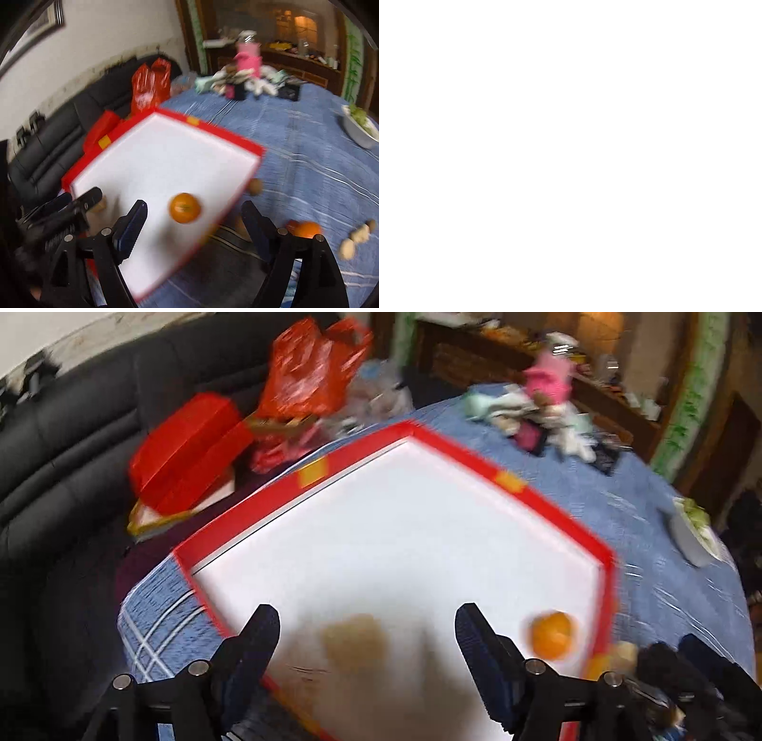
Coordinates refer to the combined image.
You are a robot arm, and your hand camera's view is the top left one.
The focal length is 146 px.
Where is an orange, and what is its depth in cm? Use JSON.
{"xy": [184, 207], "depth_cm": 14.5}
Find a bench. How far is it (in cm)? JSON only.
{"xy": [308, 147], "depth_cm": 19.8}
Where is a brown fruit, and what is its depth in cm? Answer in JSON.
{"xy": [255, 187], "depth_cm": 15.8}
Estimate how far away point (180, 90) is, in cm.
94.4
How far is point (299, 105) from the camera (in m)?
0.285
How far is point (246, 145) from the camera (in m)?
0.201
